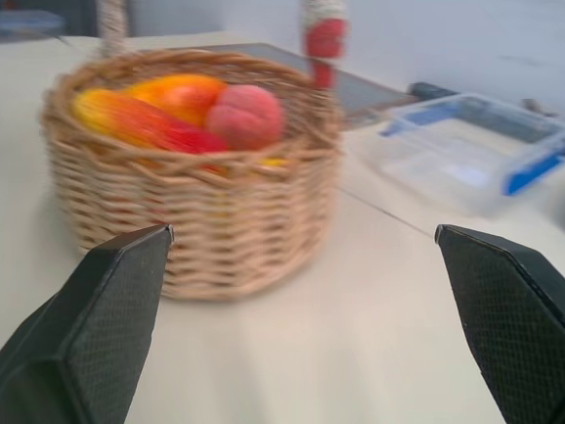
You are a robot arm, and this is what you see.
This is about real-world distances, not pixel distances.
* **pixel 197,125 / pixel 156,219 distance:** 5.6 inches.
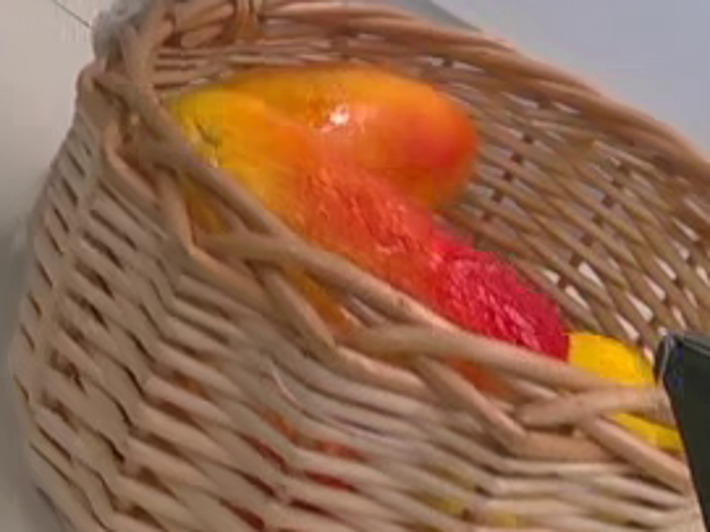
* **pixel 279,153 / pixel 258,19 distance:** 2.8 inches.
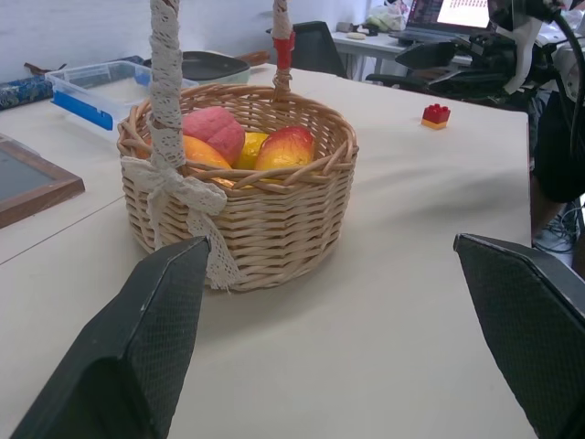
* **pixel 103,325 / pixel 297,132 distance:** 10.5 inches.
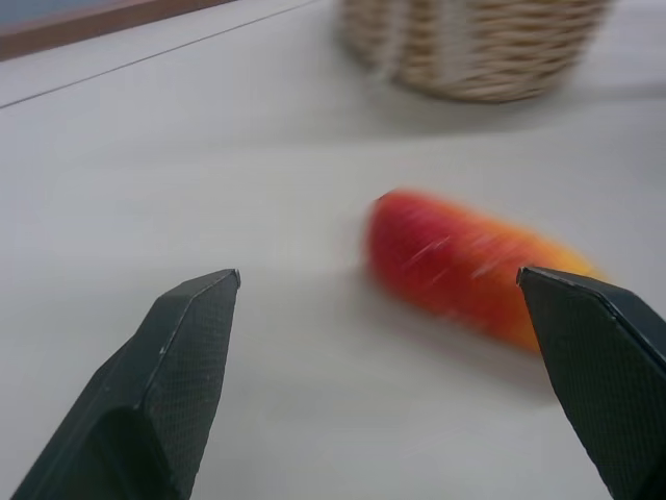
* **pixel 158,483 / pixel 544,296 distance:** 3.2 inches.
